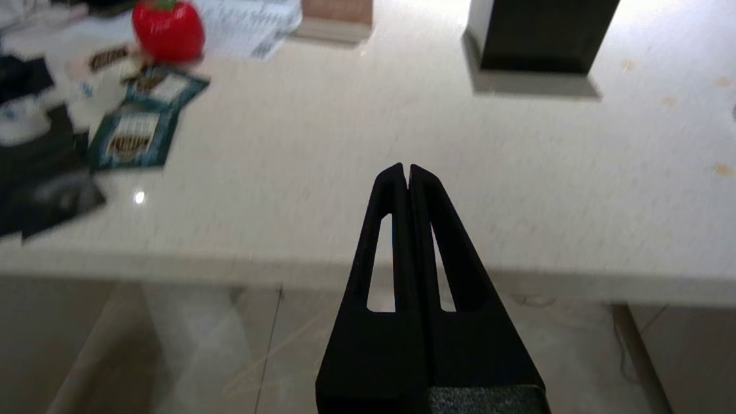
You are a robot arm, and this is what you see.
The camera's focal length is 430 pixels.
Query: Farther one, point column 573, row 357 or point column 279, row 30?
Result: Point column 573, row 357
Query: Depth of point column 143, row 226 from the viewer (cm)?
Result: 31.1 cm
Query: What depth would a depth sensor at the camera report for point column 99, row 168 (cm)?
Result: 33.3 cm
Query: Tell me by how much point column 195, row 357 is farther from the camera than point column 118, row 124. In cm, please.
Result: 85.8 cm
Query: Please report the distance between the lens and point column 128, row 37. In cm, please.
Result: 51.2 cm
